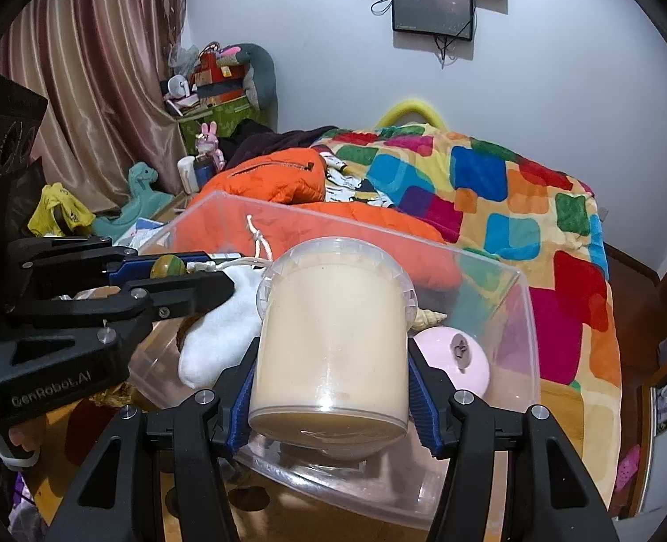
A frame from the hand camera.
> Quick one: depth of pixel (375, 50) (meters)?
About 1.086 m from the camera.
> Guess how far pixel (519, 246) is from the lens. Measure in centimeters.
Pixel (519, 246) sits about 44.0 cm away.
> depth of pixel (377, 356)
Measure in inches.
That's 3.1 in.
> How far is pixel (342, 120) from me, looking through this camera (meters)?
1.475 m.
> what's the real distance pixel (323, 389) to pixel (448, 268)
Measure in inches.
5.4 in
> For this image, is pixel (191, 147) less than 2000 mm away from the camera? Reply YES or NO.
YES
